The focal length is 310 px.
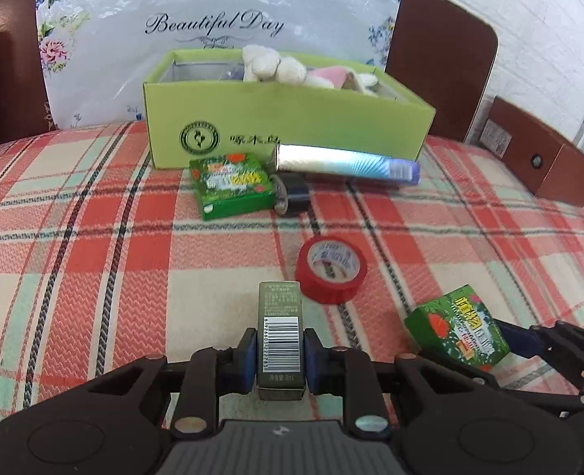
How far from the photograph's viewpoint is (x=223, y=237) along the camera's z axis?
0.223m

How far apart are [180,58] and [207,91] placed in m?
0.160

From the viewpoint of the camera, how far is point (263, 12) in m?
0.304

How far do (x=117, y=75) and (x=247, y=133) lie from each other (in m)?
0.228

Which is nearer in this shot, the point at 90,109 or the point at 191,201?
the point at 191,201

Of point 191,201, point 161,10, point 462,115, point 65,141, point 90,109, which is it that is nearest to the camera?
point 191,201

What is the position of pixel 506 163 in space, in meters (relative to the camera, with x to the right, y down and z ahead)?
(0.393, -0.143, 0.451)

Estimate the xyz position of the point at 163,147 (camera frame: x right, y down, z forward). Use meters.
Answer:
(-0.116, -0.084, 0.254)

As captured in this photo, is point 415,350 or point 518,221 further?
point 518,221

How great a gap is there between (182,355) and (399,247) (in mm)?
189

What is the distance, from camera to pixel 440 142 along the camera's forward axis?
1.419ft

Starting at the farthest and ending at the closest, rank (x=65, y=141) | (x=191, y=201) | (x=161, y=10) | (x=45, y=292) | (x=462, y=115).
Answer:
(x=462, y=115), (x=65, y=141), (x=161, y=10), (x=191, y=201), (x=45, y=292)

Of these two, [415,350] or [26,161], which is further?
[26,161]

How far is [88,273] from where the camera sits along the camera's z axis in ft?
0.590

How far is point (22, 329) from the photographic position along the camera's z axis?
13.6cm

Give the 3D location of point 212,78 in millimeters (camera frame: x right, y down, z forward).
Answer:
(-101, -209, 351)

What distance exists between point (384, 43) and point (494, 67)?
0.259 m

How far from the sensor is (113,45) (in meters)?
0.282

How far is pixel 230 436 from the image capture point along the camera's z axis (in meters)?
0.054

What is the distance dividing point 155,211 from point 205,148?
0.076 meters

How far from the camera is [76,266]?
18.1cm

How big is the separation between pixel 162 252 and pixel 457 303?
0.677 feet

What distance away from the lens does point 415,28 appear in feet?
1.127
